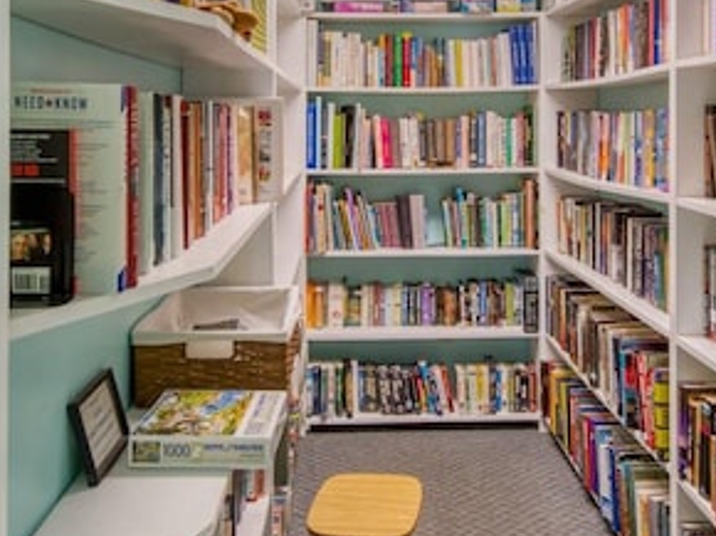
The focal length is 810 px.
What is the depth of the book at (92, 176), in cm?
100.3
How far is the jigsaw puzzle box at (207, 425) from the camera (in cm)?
145.9
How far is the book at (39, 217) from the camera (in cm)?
92.7
